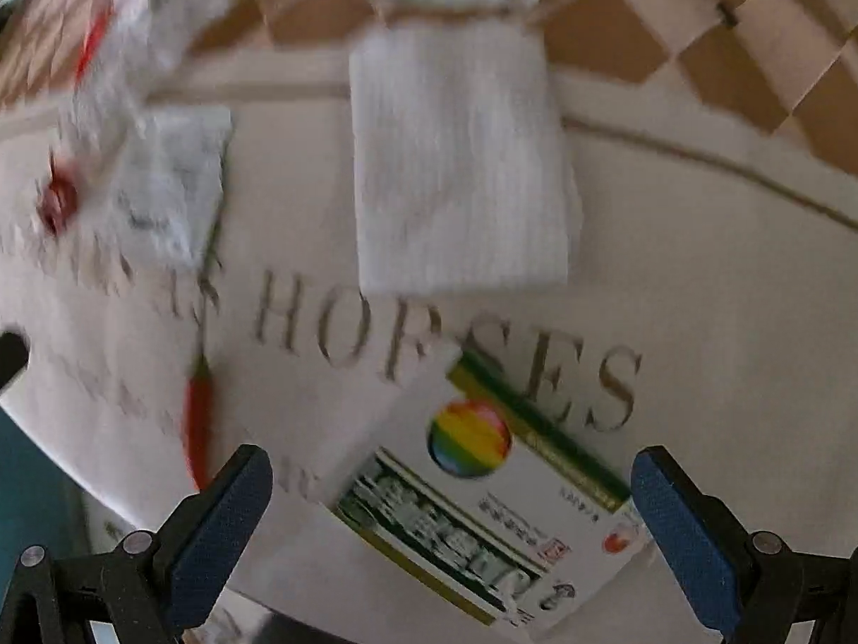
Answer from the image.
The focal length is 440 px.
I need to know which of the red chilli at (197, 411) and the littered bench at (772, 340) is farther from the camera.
The red chilli is the farther one.
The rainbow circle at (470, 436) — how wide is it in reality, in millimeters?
Roughly 27 mm.
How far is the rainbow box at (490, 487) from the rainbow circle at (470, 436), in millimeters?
Approximately 20 mm.
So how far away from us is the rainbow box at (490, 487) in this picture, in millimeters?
Approximately 143 mm.
